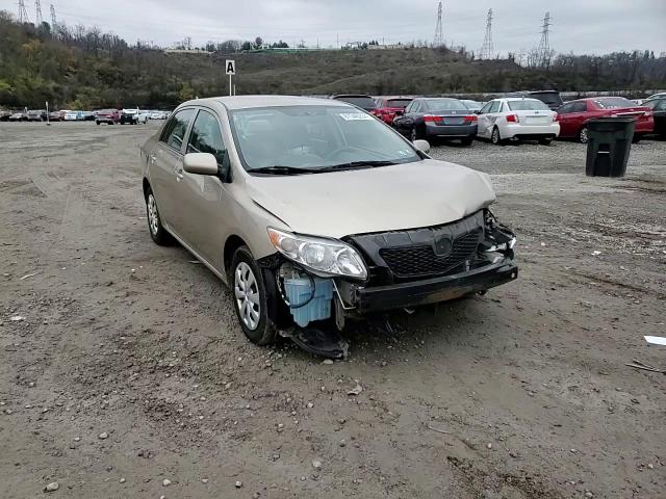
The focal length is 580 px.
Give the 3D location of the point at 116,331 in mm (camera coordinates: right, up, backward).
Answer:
(-1634, -615, -4391)

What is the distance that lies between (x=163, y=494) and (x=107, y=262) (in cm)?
388

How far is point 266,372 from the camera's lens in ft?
12.2

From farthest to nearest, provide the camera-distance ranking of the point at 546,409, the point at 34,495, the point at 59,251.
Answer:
the point at 59,251 > the point at 546,409 > the point at 34,495

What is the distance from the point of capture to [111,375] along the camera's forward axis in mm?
3734

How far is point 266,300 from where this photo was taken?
3.78 meters

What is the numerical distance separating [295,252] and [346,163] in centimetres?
132

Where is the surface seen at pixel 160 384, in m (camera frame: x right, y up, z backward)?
(-1.07, -0.84, -3.63)

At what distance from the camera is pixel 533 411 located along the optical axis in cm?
329

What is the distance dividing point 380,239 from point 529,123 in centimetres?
1561

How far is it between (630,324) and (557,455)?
6.40 ft

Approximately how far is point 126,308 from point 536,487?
3.46 m

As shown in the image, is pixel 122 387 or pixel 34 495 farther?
pixel 122 387

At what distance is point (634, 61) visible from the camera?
6188 centimetres

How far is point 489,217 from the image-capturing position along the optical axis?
4.57 metres

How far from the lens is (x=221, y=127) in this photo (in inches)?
188

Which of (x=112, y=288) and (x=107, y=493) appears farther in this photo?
(x=112, y=288)

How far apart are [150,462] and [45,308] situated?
249 cm

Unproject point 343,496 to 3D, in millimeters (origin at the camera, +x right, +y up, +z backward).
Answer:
(50, -1124, -2652)

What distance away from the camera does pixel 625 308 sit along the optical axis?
4.75m

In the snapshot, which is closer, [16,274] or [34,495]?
[34,495]

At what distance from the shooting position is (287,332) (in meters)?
3.83

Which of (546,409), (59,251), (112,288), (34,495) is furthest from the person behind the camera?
(59,251)
